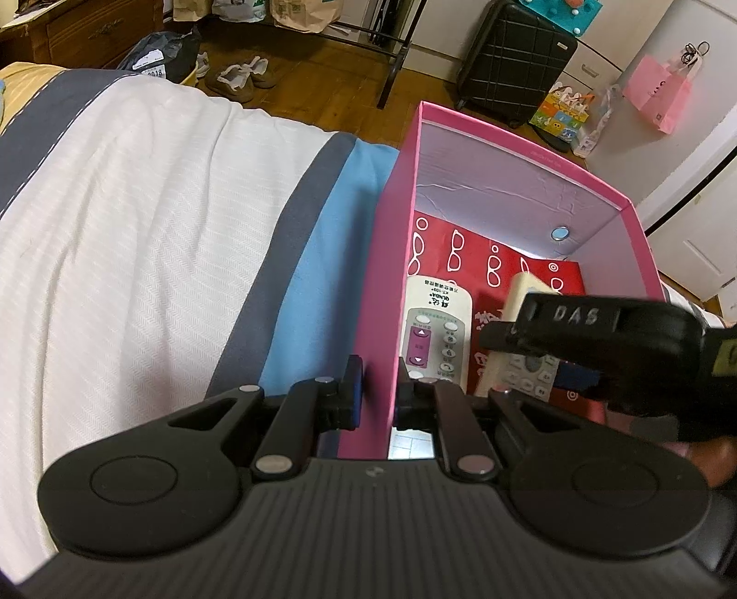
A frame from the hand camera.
Question: How much greater is the camera distance to the surface at 95,418 than to the surface at 567,422 (m)?
Answer: 0.082m

Question: How much greater is the camera distance to the surface at 594,78 than to the surface at 355,492 (m)?
Answer: 1.101m

Question: How much greater is the camera distance to the surface at 336,68 than to the surface at 342,122 (m)?
Answer: 0.157m

